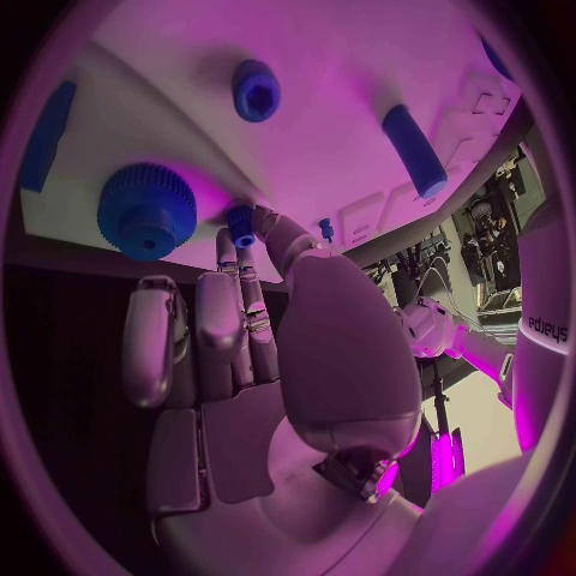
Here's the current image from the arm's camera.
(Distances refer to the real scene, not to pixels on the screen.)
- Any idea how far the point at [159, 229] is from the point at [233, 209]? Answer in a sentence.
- It comes to 2.1 in.
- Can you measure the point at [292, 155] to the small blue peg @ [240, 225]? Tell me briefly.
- Looks like 2.1 in.
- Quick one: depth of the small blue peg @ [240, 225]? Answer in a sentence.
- Its depth is about 4.2 in.
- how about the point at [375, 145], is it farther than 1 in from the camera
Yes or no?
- yes
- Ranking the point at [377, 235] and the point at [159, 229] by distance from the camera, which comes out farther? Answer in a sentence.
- The more distant is the point at [377, 235].
